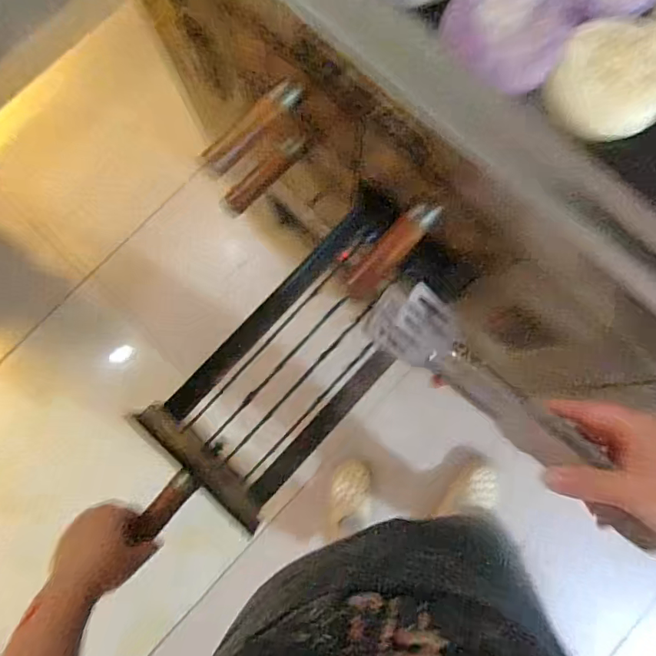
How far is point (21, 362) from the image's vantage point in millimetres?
1333

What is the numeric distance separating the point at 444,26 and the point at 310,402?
433mm

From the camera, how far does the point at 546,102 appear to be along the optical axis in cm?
40.2

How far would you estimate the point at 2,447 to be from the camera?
1357 millimetres

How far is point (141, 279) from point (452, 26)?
136.0 centimetres

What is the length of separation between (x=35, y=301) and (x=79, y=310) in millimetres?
127

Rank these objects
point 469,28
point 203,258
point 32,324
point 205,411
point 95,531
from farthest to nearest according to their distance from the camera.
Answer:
point 203,258, point 32,324, point 205,411, point 95,531, point 469,28

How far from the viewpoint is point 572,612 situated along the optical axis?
1292 millimetres

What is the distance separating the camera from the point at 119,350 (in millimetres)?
1660

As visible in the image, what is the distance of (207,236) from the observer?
171.9 centimetres

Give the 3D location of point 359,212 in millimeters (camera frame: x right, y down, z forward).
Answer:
(41, -152, 651)

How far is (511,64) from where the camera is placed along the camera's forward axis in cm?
40.1

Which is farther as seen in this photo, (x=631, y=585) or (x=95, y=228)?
(x=95, y=228)

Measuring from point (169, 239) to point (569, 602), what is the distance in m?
1.550

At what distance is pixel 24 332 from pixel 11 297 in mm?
99

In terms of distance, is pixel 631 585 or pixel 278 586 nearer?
pixel 278 586

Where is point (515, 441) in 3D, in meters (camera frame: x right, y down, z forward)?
(0.136, 0.082, 0.361)

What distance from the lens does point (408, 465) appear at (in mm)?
1330

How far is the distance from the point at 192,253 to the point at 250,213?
0.799 feet

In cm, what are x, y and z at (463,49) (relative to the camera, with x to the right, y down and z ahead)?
(11.1, -22.9, 40.7)

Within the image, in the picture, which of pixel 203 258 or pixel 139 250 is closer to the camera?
pixel 139 250

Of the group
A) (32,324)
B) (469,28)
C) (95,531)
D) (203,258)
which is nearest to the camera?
(469,28)

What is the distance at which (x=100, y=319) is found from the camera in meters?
1.529
